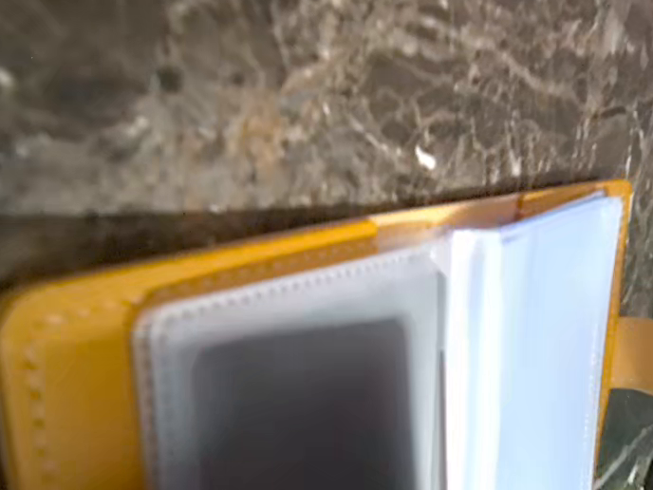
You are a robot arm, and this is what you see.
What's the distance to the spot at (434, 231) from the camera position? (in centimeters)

About 11.5 centimeters

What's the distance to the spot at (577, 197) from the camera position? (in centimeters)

About 15.6 centimeters

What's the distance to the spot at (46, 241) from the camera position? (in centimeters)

About 7.7 centimeters

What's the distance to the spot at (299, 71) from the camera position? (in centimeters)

About 9.7 centimeters

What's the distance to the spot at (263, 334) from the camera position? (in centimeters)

About 8.5 centimeters

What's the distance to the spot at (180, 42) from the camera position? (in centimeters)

About 8.5 centimeters

